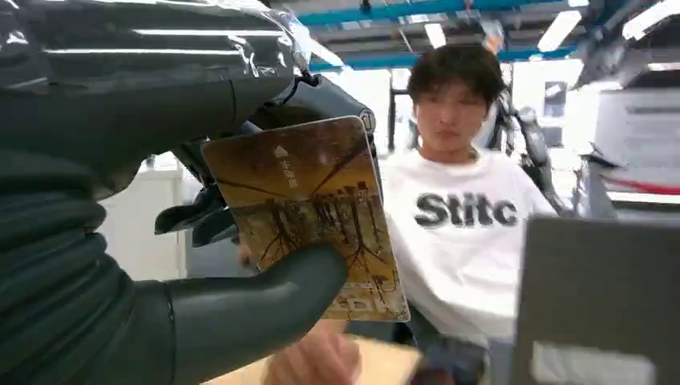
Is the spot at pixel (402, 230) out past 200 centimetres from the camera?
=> No.
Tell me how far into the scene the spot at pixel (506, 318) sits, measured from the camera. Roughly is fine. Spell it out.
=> Sixty-six centimetres.
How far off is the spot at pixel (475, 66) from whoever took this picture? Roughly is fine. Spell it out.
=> Sixty-nine centimetres.
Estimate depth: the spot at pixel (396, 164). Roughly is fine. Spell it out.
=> Eighty-one centimetres.
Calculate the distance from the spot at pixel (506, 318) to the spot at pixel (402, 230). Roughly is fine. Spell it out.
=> Twenty-six centimetres.
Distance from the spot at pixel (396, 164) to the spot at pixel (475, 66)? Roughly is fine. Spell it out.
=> Twenty-seven centimetres.
